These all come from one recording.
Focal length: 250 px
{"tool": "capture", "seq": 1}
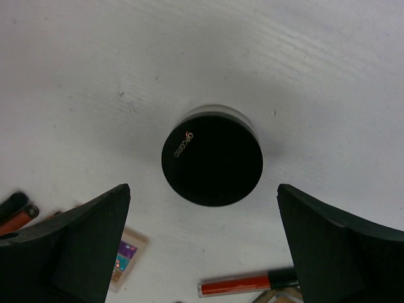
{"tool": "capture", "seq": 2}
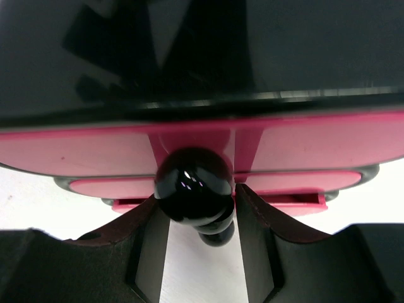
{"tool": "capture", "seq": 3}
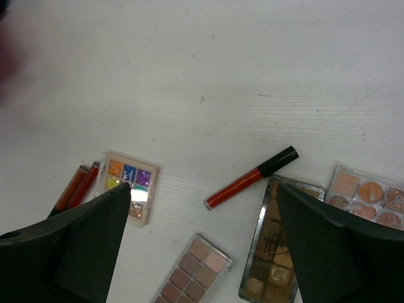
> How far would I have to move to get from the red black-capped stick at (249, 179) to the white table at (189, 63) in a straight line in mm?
137
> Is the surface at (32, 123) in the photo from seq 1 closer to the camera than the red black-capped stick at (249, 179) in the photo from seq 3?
yes
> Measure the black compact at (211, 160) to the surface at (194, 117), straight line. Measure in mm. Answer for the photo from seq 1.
28
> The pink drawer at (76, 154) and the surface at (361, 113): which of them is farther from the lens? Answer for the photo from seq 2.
pink drawer at (76, 154)
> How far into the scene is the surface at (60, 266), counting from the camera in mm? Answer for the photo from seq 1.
79
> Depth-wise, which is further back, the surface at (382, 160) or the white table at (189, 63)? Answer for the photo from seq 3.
white table at (189, 63)
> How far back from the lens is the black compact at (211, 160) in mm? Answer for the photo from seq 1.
150
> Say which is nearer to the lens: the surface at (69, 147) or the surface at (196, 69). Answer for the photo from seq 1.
surface at (196, 69)
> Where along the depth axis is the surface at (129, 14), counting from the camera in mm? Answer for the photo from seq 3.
284
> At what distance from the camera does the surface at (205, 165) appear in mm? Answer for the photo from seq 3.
262
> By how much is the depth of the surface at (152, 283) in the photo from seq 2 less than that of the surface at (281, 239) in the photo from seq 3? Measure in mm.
142
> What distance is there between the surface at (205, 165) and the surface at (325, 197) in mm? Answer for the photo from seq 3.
119
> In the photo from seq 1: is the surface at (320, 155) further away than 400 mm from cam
no
